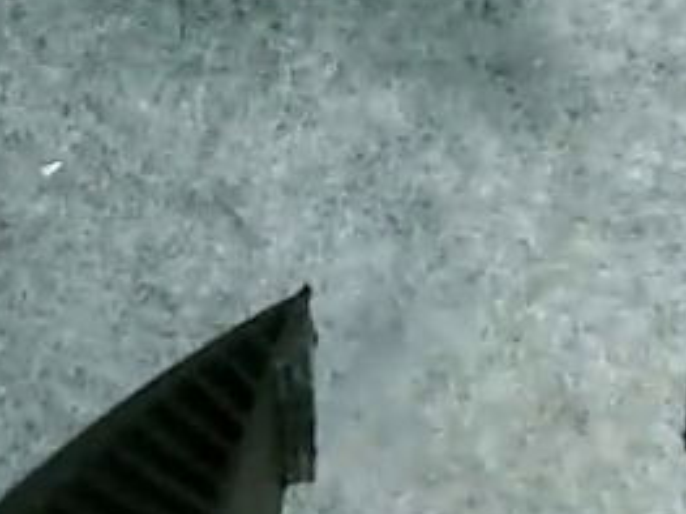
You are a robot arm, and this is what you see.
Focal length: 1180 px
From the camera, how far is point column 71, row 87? 159 mm.
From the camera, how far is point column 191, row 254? 162 mm.
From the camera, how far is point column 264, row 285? 161 mm.
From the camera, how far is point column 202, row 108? 157 mm.
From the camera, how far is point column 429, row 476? 165 mm.
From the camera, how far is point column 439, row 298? 159 mm.
